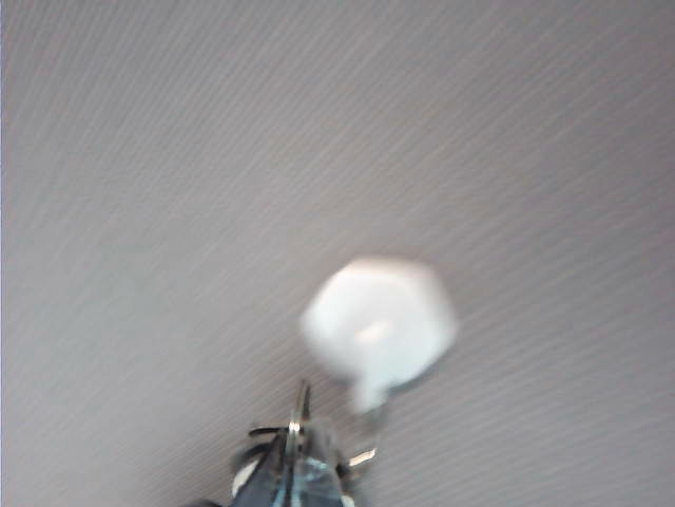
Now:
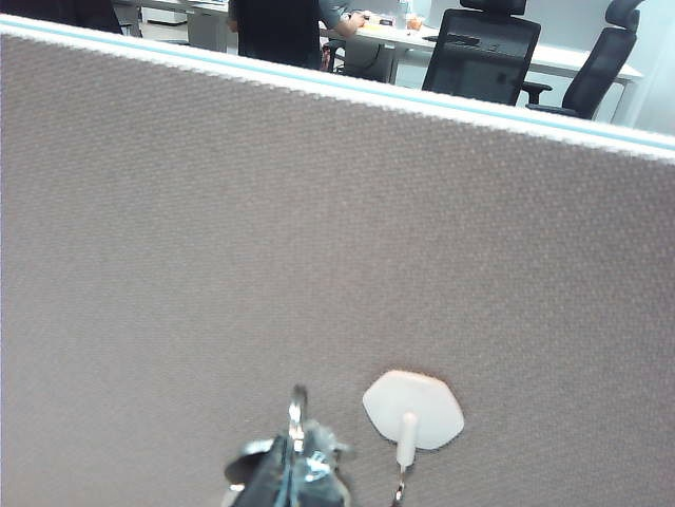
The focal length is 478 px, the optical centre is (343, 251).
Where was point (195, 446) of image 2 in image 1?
[110, 417]
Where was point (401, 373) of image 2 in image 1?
[362, 264]
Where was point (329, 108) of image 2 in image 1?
out of view
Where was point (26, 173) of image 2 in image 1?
out of view
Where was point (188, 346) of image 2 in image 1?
[76, 269]
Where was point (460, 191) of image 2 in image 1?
out of view
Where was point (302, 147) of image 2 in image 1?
out of view
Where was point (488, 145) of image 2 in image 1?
out of view
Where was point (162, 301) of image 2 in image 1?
[32, 201]
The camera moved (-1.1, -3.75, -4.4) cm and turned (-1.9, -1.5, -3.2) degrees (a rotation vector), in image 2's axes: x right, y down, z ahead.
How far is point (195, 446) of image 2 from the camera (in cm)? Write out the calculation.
In image 1: (110, 417)
Lens distortion: small
Corrected for the turn = (110, 417) rotated by (1.9, 1.5, 3.2) degrees = (119, 385)
Parallax in x = 119 − 195 = -76 px
Pixels from centre = 119 − 343 = -224 px
Depth = (focal length × move right − pixels from centre × move ahead) ÷ parallax = (478 × (-1.1) − (-224) × (-4.4)) ÷ (-76) = (-525.8 − 985.6) ÷ (-76) = -1511.4 ÷ (-76) = 19.9 cm
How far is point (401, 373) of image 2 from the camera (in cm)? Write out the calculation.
In image 1: (362, 264)
Lens distortion: small
Corrected for the turn = (362, 264) rotated by (1.9, 1.5, 3.2) degrees = (374, 250)
Parallax in y = 250 − 373 = -123 px
Pixels from centre = 250 − 251 = -1 px
Depth = (focal length × move down − pixels from centre × move ahead) ÷ parallax = (478 × (-3.75) − (-1) × (-4.4)) ÷ (-123) = (-1792.5 − 4.4) ÷ (-123) = -1796.9 ÷ (-123) = 14.6 cm
